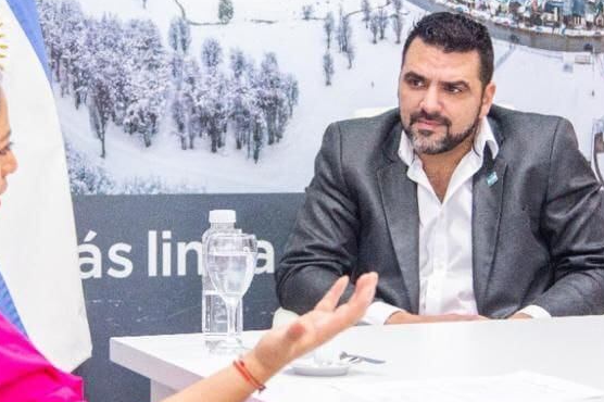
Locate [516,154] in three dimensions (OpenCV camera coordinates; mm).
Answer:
(533, -115, 3352)

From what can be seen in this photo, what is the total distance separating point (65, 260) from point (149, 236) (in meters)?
0.36

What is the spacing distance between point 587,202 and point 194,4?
114 centimetres

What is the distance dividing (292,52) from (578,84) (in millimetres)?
882

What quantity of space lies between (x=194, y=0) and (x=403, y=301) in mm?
982

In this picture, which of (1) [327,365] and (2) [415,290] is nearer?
(1) [327,365]

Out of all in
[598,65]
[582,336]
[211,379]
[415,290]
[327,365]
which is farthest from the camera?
[598,65]

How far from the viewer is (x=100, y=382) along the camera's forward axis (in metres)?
3.60

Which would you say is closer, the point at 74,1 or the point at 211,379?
the point at 211,379

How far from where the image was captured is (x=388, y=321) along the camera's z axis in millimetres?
3019

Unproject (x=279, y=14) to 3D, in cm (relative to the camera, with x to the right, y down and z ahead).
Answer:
(-6, -51, 364)

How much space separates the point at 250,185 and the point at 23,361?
2.22 m

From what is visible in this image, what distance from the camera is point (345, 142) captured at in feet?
11.0

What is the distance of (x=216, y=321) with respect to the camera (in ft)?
7.64

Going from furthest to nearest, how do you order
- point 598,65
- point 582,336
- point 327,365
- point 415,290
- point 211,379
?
1. point 598,65
2. point 415,290
3. point 582,336
4. point 327,365
5. point 211,379

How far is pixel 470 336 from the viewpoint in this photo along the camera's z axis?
7.86 feet

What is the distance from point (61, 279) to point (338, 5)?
1097 millimetres

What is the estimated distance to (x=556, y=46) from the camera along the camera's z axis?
12.9 feet

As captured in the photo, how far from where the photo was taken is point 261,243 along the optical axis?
12.2 feet

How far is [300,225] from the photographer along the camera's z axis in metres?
3.31

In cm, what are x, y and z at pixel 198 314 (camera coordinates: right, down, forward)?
(-28, 31, 368)

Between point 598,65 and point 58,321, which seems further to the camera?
point 598,65

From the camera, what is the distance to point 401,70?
139 inches
